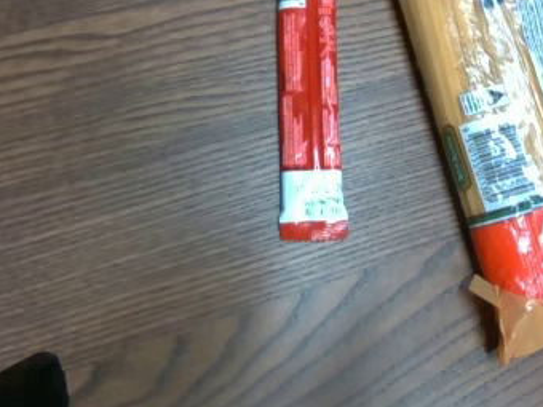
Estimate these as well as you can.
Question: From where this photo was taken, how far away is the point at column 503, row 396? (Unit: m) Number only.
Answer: 0.250

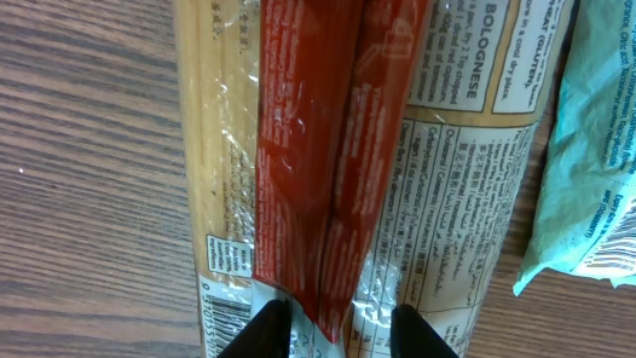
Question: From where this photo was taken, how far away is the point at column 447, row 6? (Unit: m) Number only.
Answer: 0.064

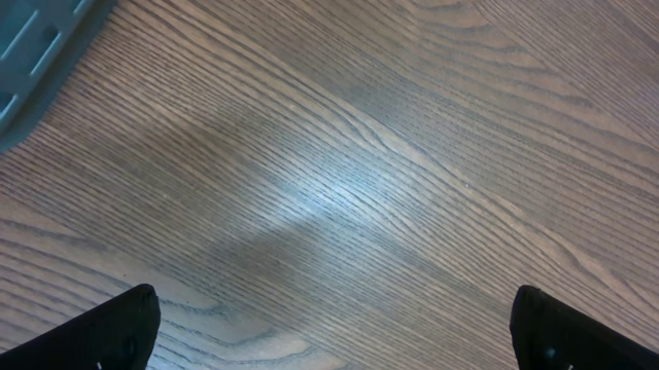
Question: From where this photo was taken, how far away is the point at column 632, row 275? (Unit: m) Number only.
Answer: 0.294

